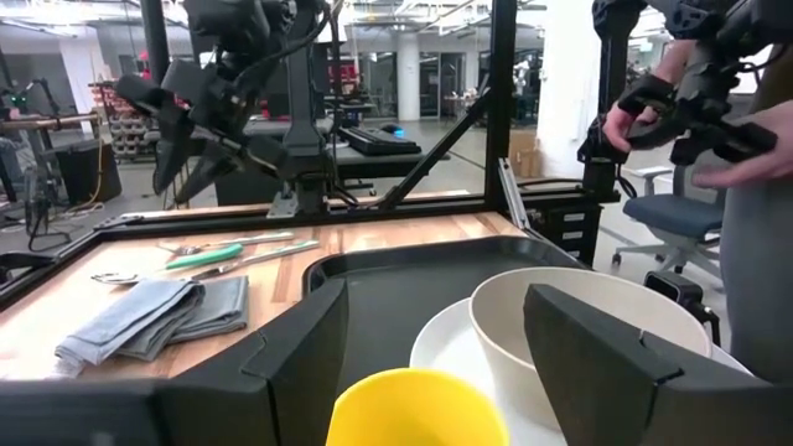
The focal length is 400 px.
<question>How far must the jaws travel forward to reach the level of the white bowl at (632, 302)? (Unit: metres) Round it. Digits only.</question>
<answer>0.21</answer>
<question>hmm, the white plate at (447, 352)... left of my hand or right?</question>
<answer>right</answer>
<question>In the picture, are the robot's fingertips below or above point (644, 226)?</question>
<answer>below</answer>
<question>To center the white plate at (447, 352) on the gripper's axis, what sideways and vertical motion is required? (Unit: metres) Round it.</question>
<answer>0.03 right, 0.19 down</answer>
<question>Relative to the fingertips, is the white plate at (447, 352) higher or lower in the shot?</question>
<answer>lower</answer>
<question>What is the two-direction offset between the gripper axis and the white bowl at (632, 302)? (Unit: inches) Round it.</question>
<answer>8 right, 5 down</answer>
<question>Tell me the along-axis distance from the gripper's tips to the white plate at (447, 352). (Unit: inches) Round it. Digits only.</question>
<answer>9</answer>
